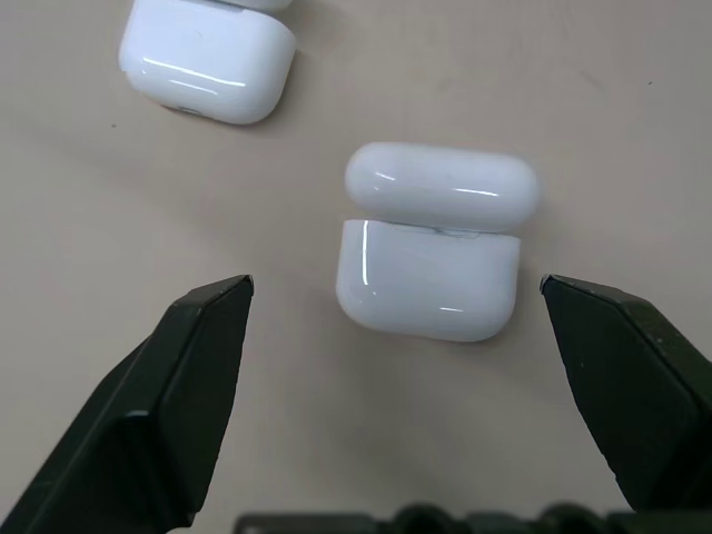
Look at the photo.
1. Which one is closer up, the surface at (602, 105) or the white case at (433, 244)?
white case at (433, 244)
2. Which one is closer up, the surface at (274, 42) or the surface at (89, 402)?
surface at (89, 402)
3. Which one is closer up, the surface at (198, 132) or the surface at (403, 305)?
surface at (403, 305)
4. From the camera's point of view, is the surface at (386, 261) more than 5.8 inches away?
no
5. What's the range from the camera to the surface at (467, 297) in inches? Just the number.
4.3
